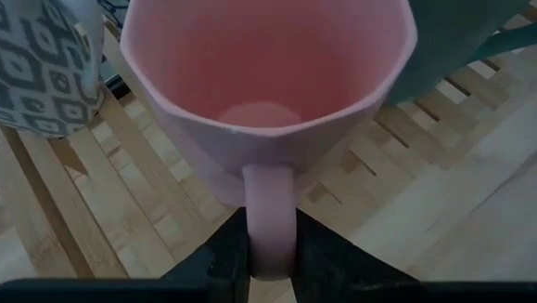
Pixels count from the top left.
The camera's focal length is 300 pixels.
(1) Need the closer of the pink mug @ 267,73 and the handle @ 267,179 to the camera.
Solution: handle
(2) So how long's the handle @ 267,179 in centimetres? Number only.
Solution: 3.3
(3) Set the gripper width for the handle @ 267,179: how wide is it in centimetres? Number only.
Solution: 1.4
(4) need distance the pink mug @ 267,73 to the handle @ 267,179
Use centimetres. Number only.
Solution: 7.9
